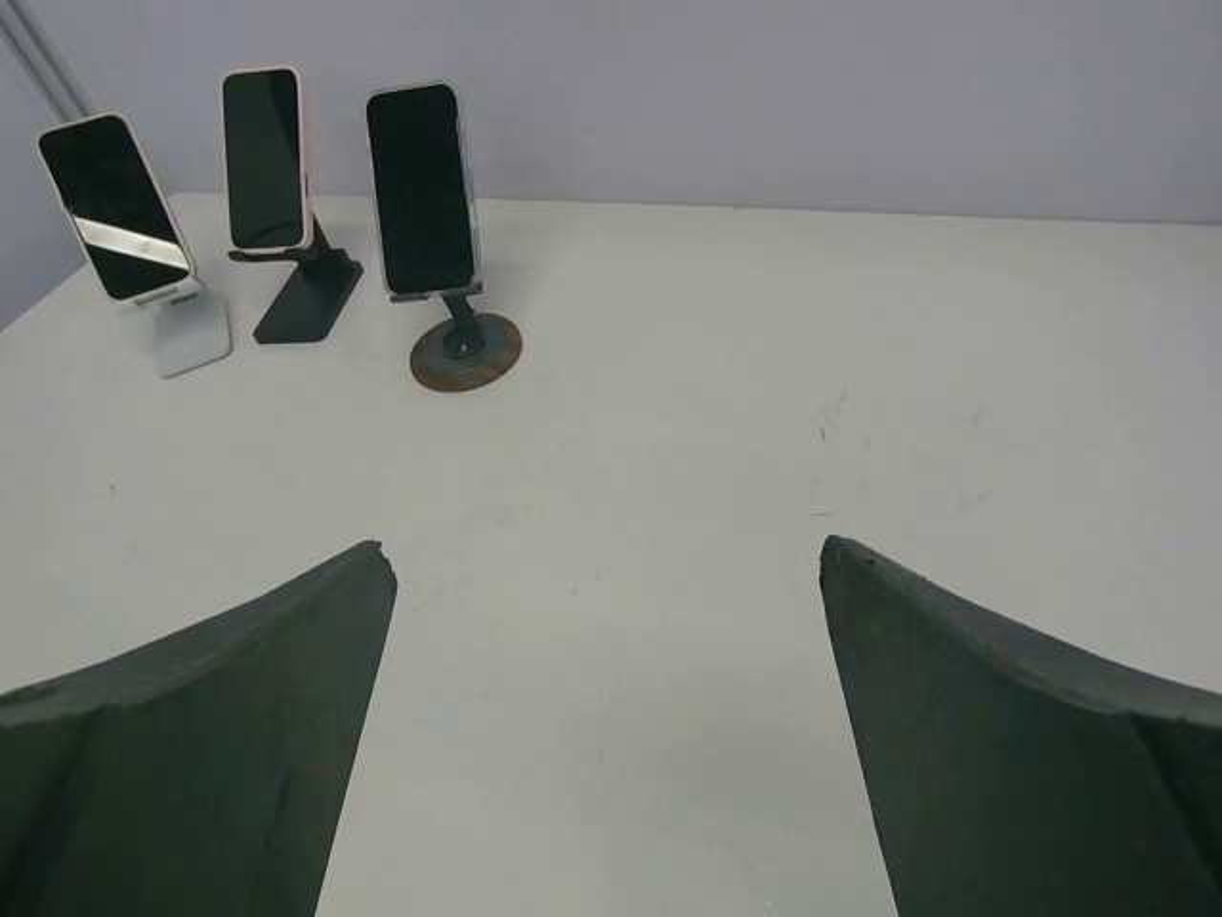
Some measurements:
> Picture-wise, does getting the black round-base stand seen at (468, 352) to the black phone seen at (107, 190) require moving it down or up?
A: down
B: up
B
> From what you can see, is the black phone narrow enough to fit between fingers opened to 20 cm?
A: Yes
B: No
A
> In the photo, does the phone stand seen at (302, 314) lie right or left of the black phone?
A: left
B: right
B
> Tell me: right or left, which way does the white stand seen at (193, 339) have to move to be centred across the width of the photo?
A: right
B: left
A
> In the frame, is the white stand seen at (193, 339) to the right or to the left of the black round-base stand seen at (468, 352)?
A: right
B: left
B
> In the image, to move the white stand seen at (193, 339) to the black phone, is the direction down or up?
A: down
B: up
B
